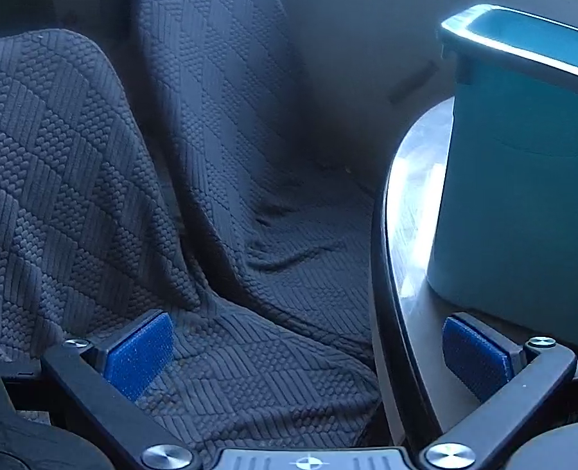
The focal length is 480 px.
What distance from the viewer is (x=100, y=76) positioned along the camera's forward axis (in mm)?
583

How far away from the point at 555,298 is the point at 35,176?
1.796ft

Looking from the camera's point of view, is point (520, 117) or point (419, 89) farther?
point (419, 89)

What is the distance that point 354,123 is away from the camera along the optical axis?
3.704 ft

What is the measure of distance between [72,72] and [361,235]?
59.4 centimetres

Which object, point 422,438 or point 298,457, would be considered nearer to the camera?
point 298,457

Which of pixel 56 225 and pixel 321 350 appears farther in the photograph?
pixel 321 350

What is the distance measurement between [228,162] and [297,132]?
255mm

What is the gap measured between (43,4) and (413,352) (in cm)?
137.0

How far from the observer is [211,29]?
2.497 feet

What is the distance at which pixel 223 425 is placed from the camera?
565 millimetres

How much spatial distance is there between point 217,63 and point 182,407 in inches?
21.53

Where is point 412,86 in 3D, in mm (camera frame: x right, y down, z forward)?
(272, -326, 1009)

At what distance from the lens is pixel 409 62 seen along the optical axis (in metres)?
0.985

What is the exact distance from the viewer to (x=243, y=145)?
33.84 inches

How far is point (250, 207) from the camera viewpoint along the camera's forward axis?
87.8 centimetres

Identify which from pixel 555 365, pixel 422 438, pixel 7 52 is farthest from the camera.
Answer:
pixel 7 52

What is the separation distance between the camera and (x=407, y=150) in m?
0.522

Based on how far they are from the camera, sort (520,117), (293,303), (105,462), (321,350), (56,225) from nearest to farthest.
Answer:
(105,462) → (520,117) → (56,225) → (321,350) → (293,303)

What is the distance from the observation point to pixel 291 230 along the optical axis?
91.3cm

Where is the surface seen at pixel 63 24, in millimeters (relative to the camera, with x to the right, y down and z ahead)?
(-713, -644, 1290)

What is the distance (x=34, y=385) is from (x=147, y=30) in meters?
0.670

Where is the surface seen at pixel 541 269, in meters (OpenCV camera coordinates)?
(0.151, 0.023, 0.262)
